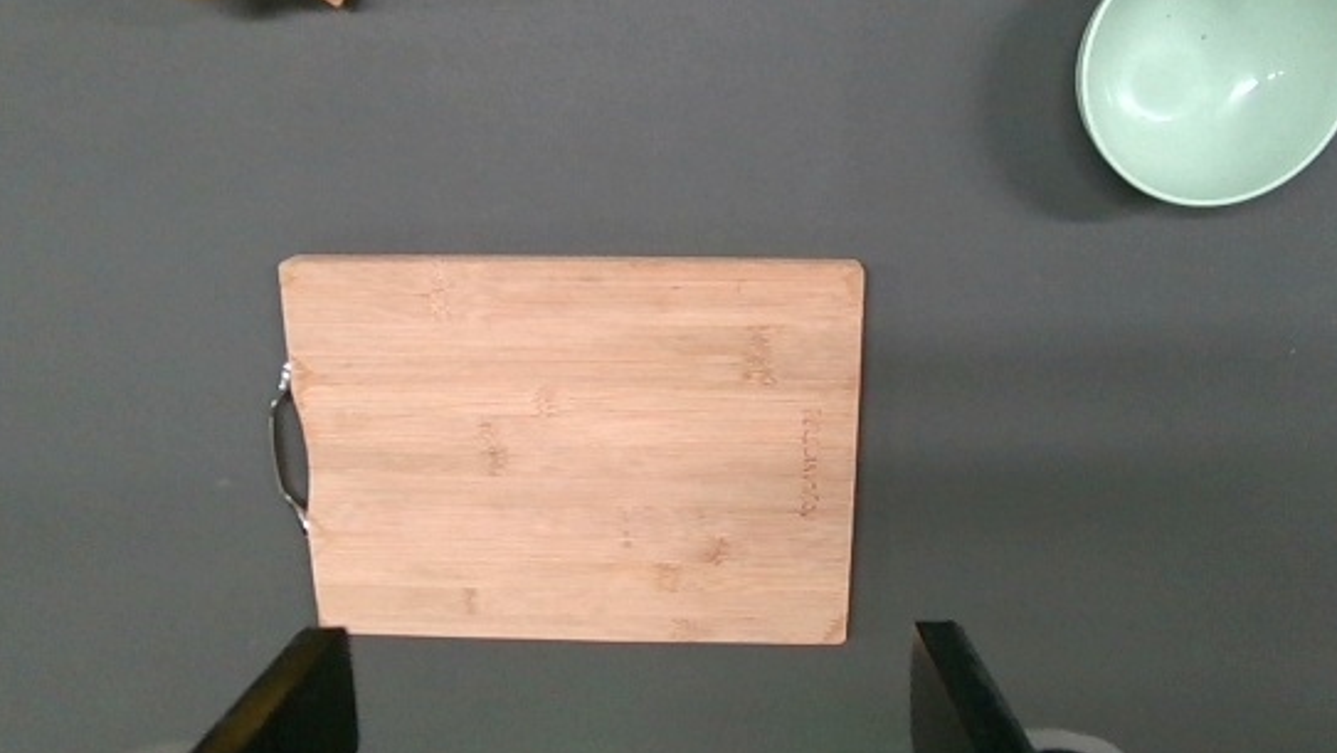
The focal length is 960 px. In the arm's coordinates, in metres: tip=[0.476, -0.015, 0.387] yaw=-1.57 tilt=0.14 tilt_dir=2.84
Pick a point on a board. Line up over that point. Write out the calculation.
Board: pixel (566, 448)
Spot straight below the gripper: (705, 284)
Gap right in the image ≈ -0.083 m
Gap up in the image ≈ -0.097 m
Image right, in the arm's axes = (cos(yaw), sin(yaw)) = (cos(-1.57), sin(-1.57)) = (0.001, -1.000)
Image up, in the arm's axes = (-sin(yaw), cos(yaw)) = (1.000, 0.001)
Move = gap right × image right + gap up × image up = -0.083 × (0.001, -1.000) + (-0.097) × (1.000, 0.001) = (-0.097, 0.083) m
New position = tip + move = (0.476, -0.015) + (-0.097, 0.083) = (0.379, 0.068) m
Length of the move = √((-0.097)² + 0.083²) = 0.128 m
Lined up before the move (within 0.02 m)? 0.128 ≥ 0.02, so no
